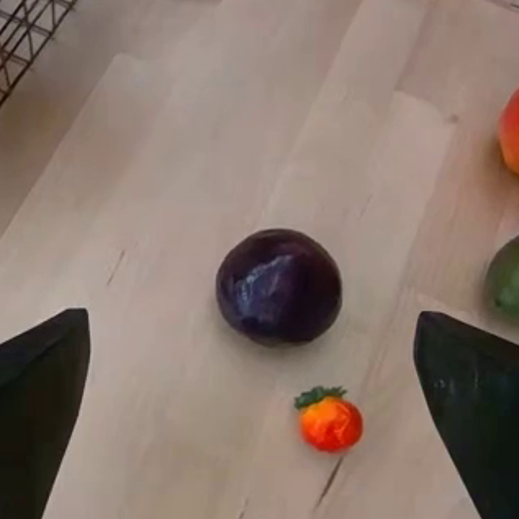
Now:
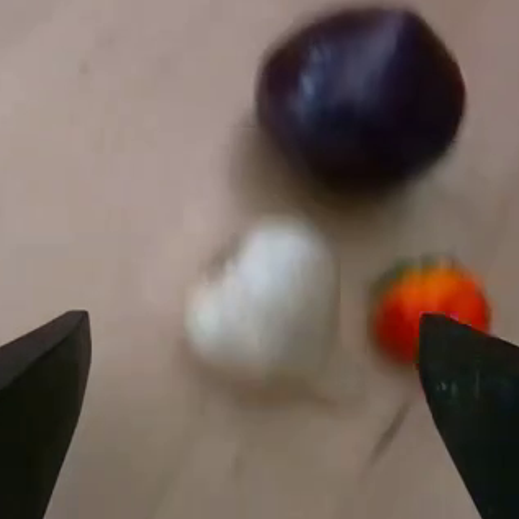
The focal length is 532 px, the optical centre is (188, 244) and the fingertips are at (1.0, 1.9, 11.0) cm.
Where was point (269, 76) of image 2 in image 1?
[222, 278]
